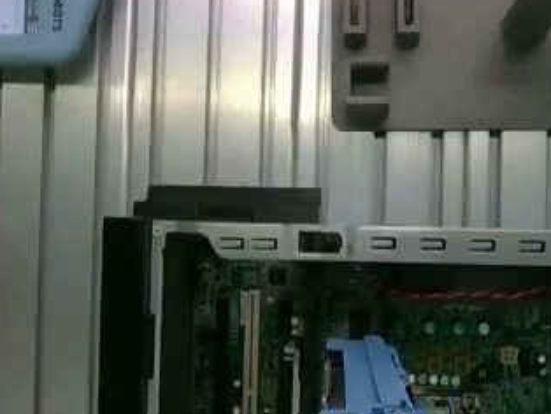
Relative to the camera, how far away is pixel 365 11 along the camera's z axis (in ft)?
1.537

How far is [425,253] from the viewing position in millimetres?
307

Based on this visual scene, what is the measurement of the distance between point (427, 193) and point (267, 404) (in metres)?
0.181

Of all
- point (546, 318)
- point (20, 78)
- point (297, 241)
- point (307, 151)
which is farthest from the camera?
point (20, 78)

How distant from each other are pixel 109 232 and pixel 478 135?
10.59 inches

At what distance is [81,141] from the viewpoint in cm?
51.8

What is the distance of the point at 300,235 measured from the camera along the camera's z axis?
0.316 m

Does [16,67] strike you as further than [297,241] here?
Yes

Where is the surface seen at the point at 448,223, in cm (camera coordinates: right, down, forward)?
(12.0, 1.2, 47.3)

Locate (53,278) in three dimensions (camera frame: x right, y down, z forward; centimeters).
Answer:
(-16.0, 5.2, 51.6)

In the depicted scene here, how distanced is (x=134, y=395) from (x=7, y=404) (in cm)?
24.0

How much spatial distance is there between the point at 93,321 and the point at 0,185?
0.122m

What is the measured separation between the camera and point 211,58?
50.8cm

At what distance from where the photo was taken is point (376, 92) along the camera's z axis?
46.2 centimetres

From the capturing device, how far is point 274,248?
31.7 cm

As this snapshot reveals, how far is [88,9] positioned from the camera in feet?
1.579

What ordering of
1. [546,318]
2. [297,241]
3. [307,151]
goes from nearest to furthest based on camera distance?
[297,241] → [546,318] → [307,151]

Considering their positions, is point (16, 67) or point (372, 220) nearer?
point (372, 220)

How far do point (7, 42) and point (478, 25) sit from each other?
31.9cm

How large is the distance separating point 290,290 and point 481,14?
0.754ft

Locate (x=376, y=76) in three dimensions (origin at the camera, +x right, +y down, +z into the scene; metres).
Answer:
(0.066, -0.085, 0.455)

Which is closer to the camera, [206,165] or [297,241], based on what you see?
[297,241]

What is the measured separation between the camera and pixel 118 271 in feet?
1.066
